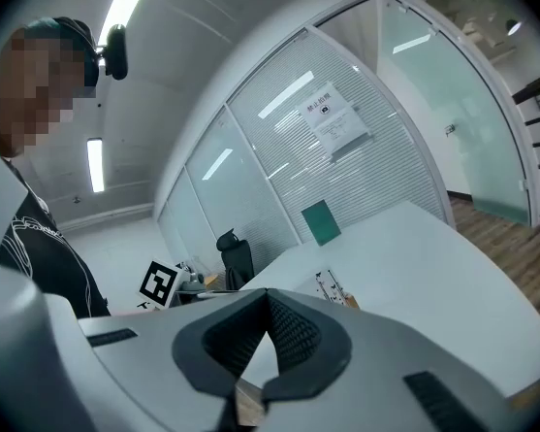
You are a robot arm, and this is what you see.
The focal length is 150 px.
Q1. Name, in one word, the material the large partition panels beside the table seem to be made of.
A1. glass

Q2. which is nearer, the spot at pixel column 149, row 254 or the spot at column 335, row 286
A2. The spot at column 335, row 286.

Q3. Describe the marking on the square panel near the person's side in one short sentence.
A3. It has a blocky black-and-white square marker pattern.

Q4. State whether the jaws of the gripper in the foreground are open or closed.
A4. slightly open

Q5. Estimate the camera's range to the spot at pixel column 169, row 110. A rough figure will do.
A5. 2.0 m.

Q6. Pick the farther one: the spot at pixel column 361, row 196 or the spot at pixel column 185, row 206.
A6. The spot at pixel column 185, row 206.

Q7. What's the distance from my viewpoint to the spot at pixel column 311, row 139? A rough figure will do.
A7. 1.0 m.

